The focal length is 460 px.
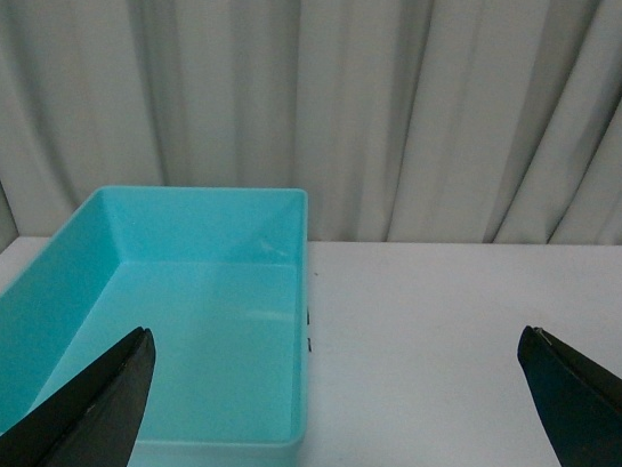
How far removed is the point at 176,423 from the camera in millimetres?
364

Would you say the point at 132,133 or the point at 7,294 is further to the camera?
the point at 132,133

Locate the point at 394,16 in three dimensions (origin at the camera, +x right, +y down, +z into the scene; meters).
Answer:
(0.085, -0.222, 0.469)

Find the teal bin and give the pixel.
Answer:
(39,319)

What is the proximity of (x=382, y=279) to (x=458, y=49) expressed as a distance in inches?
10.52

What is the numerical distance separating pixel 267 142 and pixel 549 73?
0.326 meters

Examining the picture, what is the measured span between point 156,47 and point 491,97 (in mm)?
370

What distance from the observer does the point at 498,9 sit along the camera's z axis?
0.459m

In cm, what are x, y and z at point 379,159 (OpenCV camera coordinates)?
(8.2, -8.9, 55.5)

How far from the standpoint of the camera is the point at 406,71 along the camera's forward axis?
19.92 inches

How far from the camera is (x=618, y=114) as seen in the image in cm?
52.8

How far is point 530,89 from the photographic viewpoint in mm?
519

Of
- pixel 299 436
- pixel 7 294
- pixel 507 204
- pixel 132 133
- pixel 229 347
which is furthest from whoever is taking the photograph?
pixel 507 204

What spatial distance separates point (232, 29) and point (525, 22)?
29.8 centimetres

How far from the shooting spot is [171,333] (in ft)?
1.486

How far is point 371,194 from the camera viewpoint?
22.95 inches

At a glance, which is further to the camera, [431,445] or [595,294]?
[595,294]

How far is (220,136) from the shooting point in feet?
1.746
